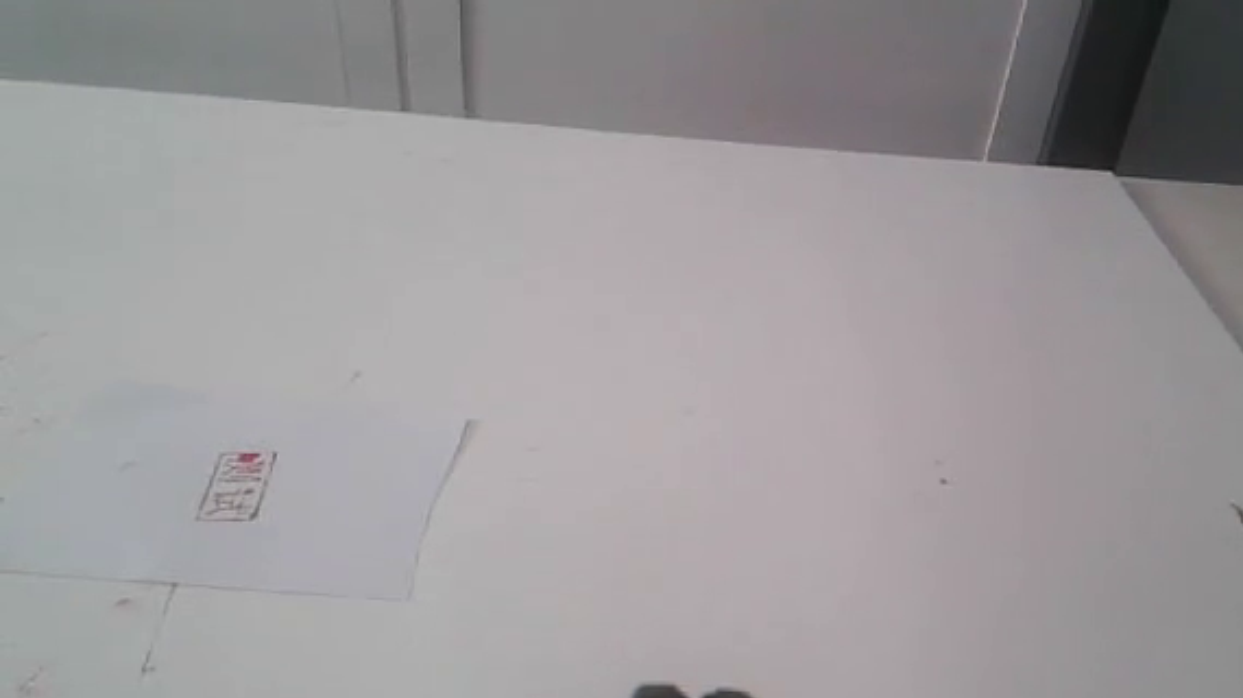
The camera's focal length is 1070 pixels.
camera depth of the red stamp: 15 inches
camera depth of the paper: 15 inches
